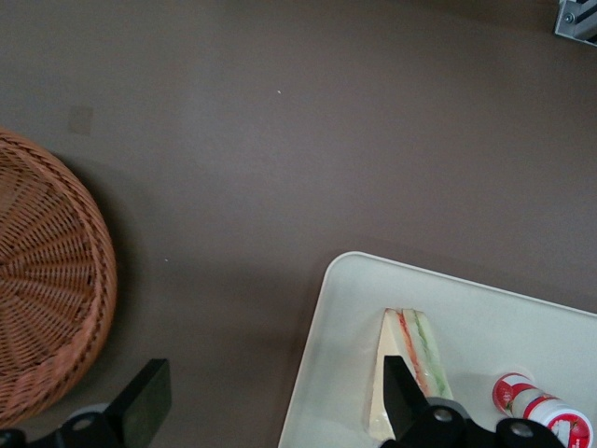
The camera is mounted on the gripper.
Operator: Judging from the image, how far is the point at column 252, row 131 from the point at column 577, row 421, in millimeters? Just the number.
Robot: 431
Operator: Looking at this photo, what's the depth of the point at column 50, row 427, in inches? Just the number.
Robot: 15.6
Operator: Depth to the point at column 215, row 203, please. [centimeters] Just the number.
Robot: 39.8
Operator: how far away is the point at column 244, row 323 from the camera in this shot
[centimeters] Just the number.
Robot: 40.5
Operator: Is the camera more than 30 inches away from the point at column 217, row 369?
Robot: No.
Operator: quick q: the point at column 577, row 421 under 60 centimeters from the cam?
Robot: Yes.
